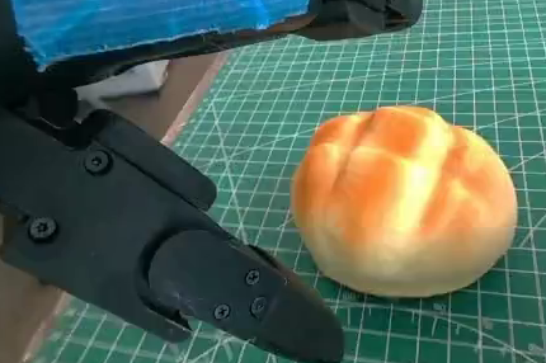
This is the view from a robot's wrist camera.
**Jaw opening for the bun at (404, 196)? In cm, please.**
Looks like 7.6 centimeters.

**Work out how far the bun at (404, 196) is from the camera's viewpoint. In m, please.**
Close to 0.154 meters.

